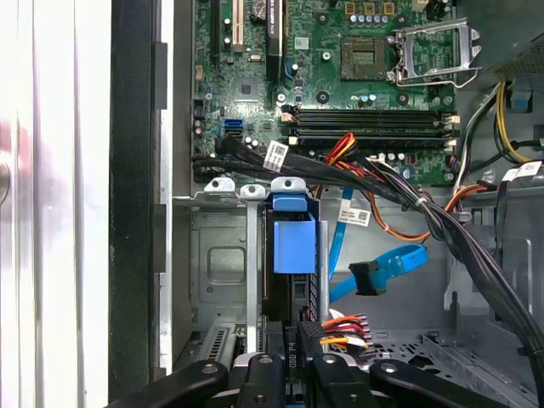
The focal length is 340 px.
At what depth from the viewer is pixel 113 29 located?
0.15 m

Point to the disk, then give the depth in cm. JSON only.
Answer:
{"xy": [295, 242], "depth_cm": 17.0}

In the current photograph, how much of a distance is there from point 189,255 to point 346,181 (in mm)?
164

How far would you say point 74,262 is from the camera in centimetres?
32.3

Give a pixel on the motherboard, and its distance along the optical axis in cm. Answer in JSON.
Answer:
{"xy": [357, 76], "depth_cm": 31.2}

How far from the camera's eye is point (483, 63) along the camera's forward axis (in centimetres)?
28.5

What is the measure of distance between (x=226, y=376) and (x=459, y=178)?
28.1 centimetres

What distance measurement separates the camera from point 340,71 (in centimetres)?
31.4

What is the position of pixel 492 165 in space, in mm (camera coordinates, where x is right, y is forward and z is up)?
(216, 323, 41)

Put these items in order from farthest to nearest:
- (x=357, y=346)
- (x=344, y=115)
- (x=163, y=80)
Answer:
(x=344, y=115) → (x=357, y=346) → (x=163, y=80)

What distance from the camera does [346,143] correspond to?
0.25 metres

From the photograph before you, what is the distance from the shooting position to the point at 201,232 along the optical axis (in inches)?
12.67

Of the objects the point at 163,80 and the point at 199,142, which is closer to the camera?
the point at 163,80

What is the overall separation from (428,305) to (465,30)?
10.02 inches

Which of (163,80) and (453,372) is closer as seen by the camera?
(163,80)

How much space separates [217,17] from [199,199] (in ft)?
0.68

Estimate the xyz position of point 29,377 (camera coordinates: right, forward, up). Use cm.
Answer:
(-23.1, 32.0, -16.3)

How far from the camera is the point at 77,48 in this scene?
1.068 feet

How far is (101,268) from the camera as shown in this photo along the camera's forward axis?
32.3 cm
